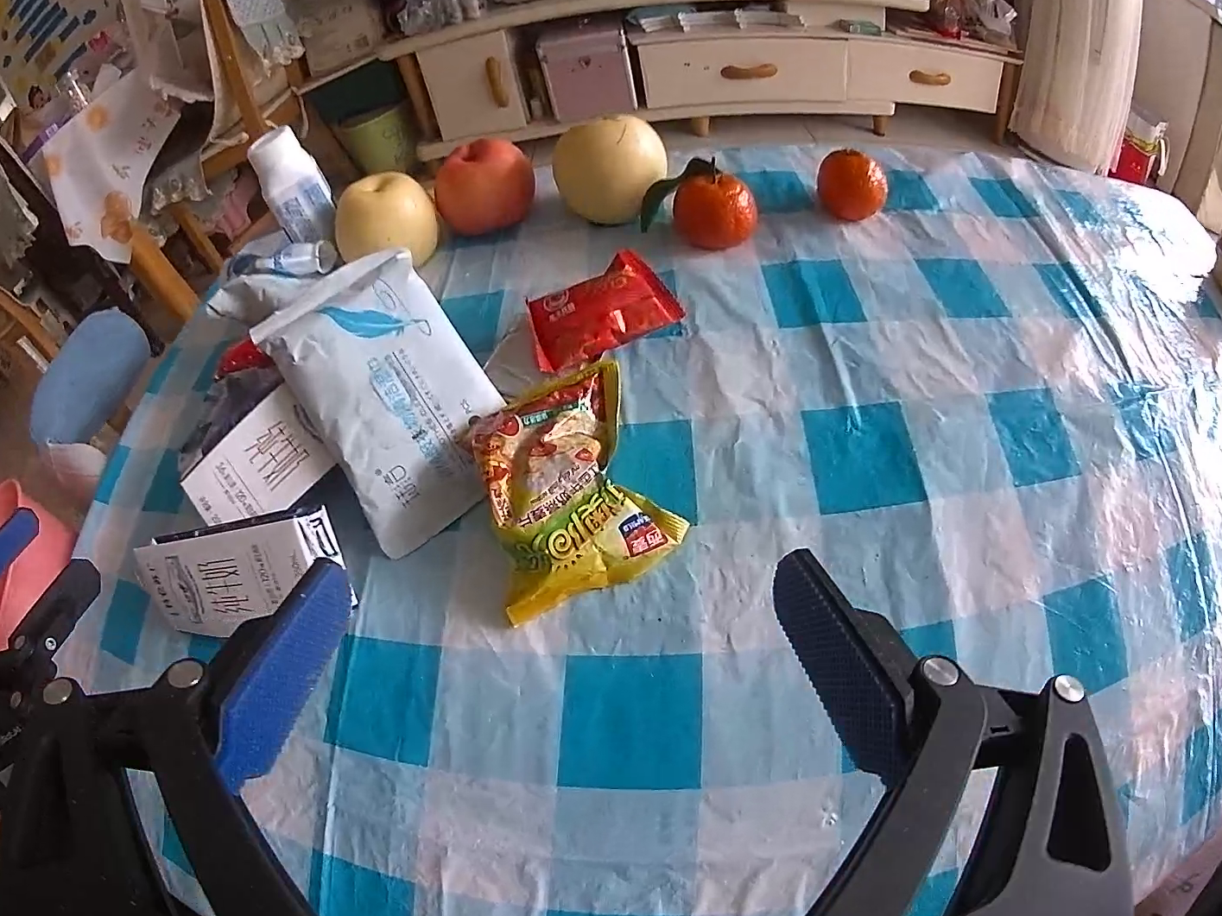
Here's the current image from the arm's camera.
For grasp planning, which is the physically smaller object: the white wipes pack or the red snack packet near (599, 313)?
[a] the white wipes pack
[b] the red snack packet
[b] the red snack packet
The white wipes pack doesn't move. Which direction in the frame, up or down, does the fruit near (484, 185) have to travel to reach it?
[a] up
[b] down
[b] down
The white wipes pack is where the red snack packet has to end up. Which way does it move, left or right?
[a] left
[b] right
[a] left
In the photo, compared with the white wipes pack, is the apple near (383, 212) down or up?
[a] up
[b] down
[a] up
